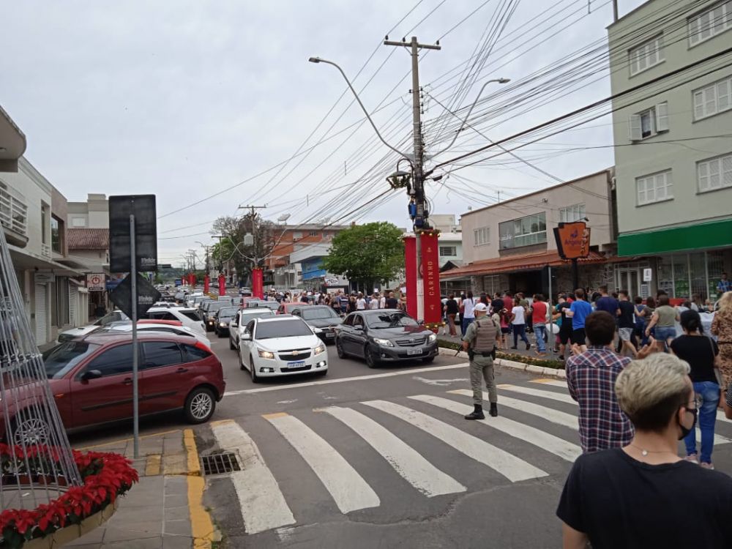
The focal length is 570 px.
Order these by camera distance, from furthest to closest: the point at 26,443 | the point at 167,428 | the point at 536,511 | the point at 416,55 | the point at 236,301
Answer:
the point at 236,301 → the point at 416,55 → the point at 167,428 → the point at 536,511 → the point at 26,443

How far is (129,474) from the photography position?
4539mm

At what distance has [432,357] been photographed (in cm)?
1530

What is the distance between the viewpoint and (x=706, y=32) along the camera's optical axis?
22797 millimetres

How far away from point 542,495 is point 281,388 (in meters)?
8.19

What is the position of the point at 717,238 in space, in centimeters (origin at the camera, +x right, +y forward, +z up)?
(1346, 2194, 136)

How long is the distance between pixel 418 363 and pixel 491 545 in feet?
36.4

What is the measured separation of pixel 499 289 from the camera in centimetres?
3809

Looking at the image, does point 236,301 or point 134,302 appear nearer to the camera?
point 134,302

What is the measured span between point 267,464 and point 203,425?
2.76 meters

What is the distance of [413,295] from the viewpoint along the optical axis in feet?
70.6

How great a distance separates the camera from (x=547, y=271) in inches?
585

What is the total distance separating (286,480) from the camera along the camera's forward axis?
644cm

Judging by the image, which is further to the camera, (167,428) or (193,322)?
(193,322)

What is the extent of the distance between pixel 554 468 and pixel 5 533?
5189 millimetres

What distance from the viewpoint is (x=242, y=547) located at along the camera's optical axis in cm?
483

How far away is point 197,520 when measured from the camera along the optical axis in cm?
538

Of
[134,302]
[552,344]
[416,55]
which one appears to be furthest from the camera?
[416,55]

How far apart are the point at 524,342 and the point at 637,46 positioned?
1601 cm

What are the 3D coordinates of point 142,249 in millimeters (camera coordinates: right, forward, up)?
(-3090, 7918, 339)

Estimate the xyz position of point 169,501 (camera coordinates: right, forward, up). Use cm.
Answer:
(-201, 588, -232)

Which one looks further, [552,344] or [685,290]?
[685,290]

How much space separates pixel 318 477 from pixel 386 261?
1585 inches
